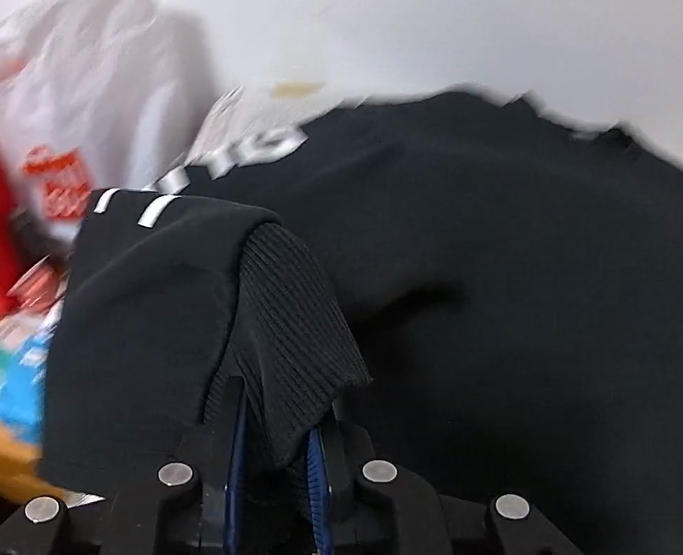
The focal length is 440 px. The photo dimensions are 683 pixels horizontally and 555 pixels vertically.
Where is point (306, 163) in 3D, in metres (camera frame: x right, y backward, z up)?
(-0.026, -0.325, 0.087)

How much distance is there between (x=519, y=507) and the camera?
67mm

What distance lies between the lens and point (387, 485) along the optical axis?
0.075m

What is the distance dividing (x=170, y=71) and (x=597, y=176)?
0.462 meters

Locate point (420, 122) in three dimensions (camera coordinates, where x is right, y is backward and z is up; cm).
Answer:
(7.8, -39.2, 14.6)

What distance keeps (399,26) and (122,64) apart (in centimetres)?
30.1

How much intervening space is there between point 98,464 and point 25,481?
0.418 meters

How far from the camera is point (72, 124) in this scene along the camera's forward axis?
336 millimetres

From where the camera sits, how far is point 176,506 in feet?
0.217

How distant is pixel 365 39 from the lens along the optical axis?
439 millimetres

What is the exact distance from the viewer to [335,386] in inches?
3.69

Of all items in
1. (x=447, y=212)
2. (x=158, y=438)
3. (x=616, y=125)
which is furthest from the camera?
(x=616, y=125)

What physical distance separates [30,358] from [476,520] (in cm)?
38.7

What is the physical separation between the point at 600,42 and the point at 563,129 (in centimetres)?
14.5

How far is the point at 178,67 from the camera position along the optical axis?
16.10 inches

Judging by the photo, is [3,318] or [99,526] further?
[3,318]

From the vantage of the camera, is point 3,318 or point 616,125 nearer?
point 3,318

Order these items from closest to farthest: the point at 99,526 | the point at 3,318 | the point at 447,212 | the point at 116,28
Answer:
the point at 99,526 → the point at 447,212 → the point at 116,28 → the point at 3,318

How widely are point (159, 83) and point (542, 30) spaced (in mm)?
450

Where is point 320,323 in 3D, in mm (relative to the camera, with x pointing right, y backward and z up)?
(-5, -103, -11)

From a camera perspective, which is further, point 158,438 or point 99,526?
point 158,438

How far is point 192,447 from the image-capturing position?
7.9 centimetres

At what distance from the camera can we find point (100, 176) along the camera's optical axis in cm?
38.5
